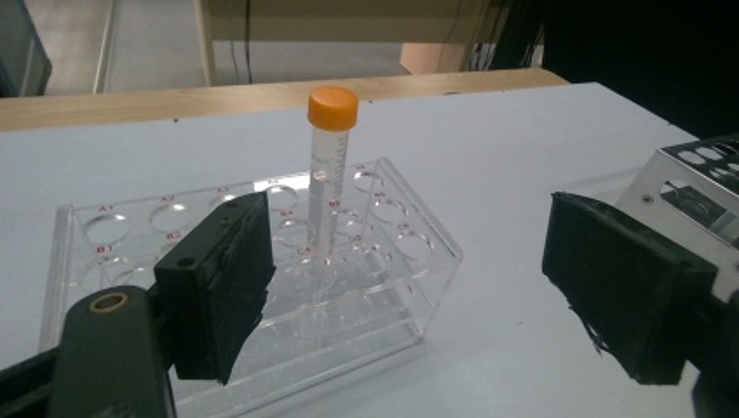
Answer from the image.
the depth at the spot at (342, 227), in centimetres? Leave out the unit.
17.6

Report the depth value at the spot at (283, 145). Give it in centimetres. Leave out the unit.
33.7

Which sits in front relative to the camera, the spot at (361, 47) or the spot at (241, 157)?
spot at (241, 157)

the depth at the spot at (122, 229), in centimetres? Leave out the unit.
15.4

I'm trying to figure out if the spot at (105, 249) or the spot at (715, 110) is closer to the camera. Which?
spot at (105, 249)

